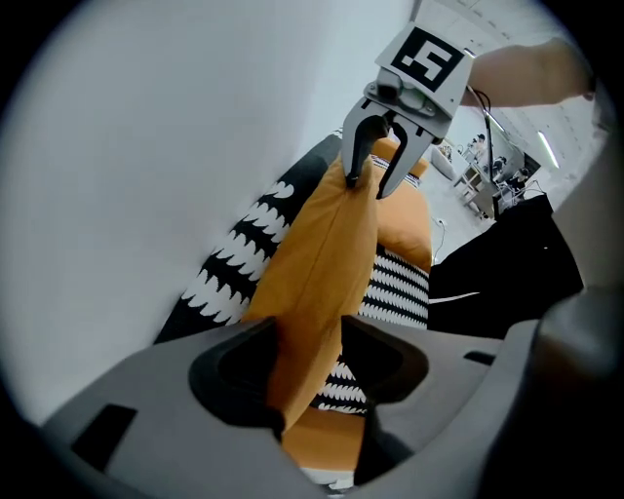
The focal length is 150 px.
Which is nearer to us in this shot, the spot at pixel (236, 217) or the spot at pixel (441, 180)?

the spot at pixel (236, 217)

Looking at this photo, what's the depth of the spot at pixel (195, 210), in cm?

12.6 centimeters

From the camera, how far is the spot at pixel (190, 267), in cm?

14.9 centimeters

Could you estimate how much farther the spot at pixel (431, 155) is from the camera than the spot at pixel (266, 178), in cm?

249.0 centimeters

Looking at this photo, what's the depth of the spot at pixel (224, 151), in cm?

12.4 centimeters

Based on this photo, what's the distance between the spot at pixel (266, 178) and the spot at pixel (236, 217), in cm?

8.6 centimeters

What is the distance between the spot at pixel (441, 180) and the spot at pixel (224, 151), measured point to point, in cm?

386.2 centimeters

